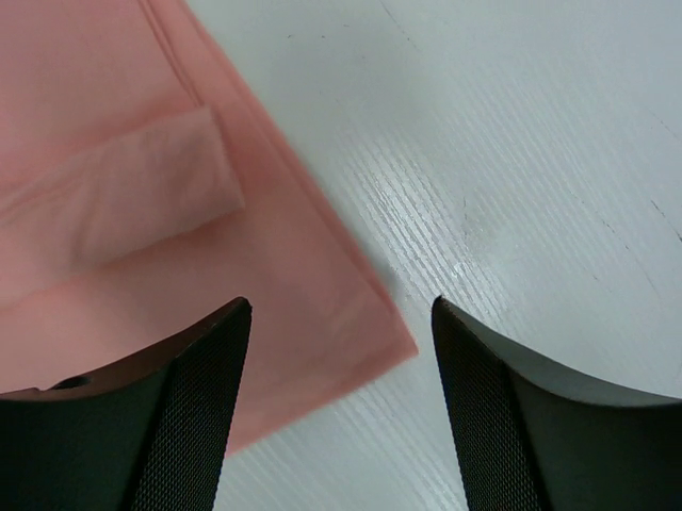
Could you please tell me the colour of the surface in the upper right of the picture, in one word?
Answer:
White
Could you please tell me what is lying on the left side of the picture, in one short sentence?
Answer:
It is a piece of salmon-pink fabric with a folded-over section.
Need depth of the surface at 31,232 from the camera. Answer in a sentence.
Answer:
From the look of it, the surface at 31,232 is 16.2cm from the camera.
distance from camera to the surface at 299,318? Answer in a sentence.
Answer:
The range from the camera to the surface at 299,318 is 18.0cm.
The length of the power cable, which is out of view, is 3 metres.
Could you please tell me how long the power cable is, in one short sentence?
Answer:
The power cable is 3 metres long.
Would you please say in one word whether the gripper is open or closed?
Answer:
Open
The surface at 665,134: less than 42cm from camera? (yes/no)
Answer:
Yes
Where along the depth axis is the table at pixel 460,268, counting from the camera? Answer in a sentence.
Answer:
In this image, the depth of the table at pixel 460,268 is roughly 18.0cm.
